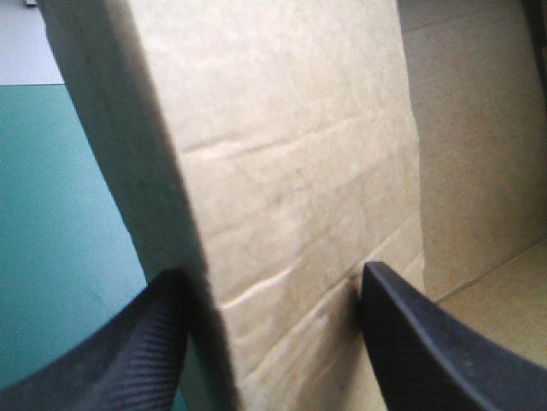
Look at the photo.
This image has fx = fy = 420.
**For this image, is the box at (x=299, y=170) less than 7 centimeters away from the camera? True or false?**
False

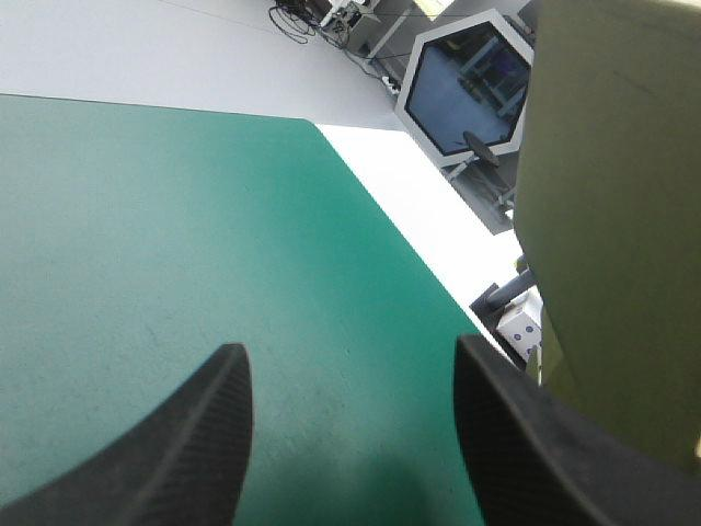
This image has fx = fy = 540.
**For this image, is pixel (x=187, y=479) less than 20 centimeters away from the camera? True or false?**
True

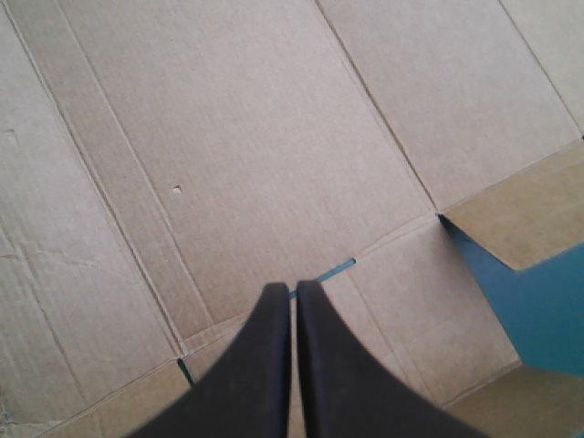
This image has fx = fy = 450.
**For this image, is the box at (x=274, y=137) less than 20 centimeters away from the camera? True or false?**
False

